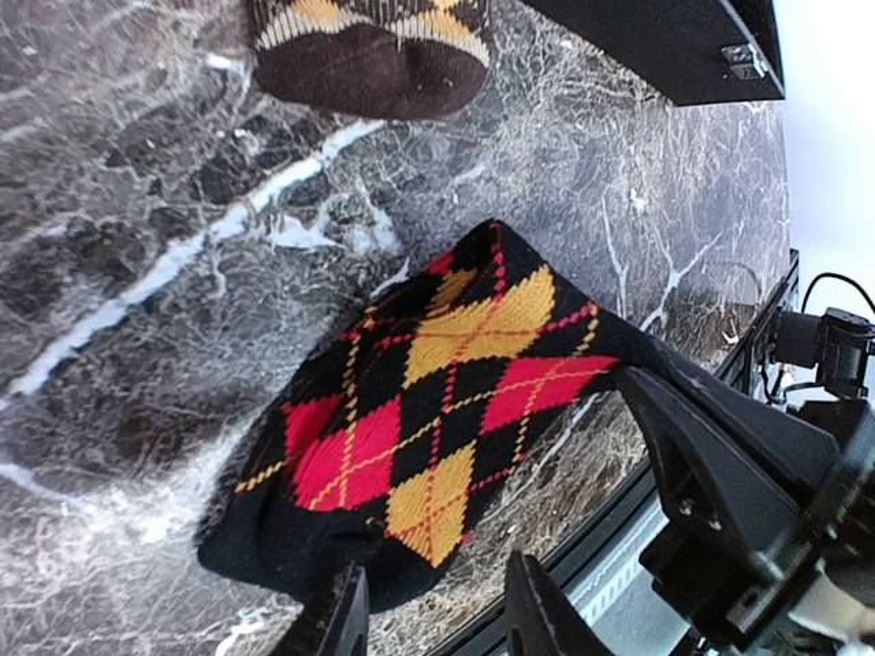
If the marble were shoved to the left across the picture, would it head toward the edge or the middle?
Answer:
the edge
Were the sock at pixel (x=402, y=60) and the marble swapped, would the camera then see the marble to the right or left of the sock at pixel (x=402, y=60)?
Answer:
right
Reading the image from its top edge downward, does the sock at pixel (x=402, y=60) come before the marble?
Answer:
yes
